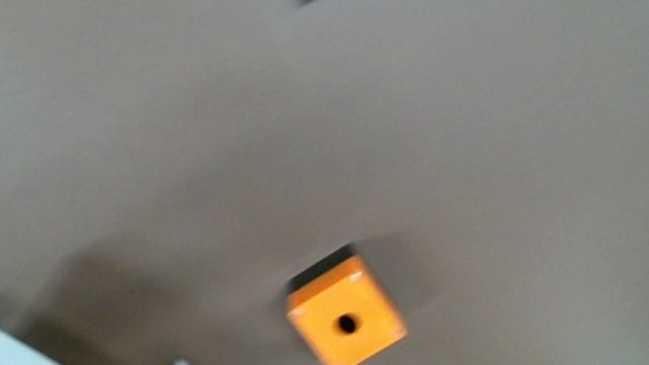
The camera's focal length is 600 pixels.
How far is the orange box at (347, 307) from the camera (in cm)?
54.7
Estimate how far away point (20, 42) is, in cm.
52.7
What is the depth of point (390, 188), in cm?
56.0
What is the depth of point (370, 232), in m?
0.571
